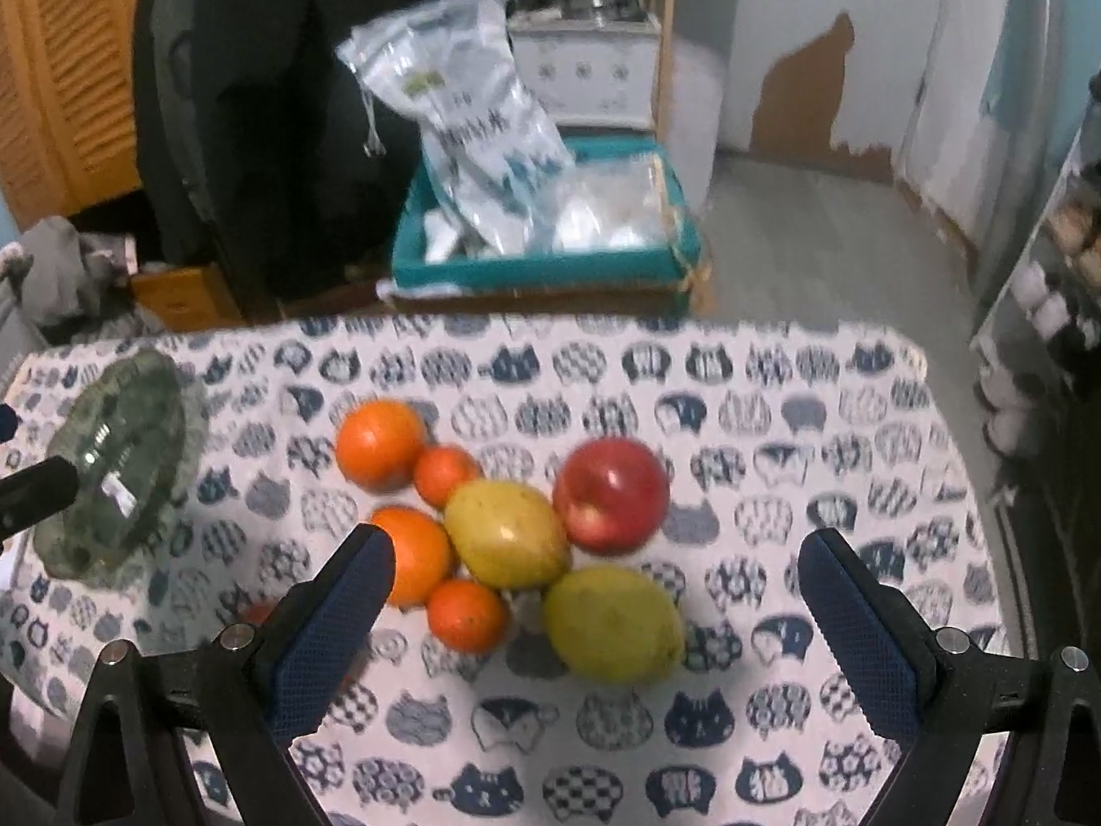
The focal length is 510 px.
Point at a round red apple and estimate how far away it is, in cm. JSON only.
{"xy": [611, 490], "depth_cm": 27.9}
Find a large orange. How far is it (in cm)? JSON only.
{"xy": [380, 437], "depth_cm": 29.8}
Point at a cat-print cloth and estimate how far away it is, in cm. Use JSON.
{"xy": [444, 766], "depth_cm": 21.3}
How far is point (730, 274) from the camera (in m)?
1.107
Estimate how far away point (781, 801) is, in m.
0.197
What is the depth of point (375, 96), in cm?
45.2
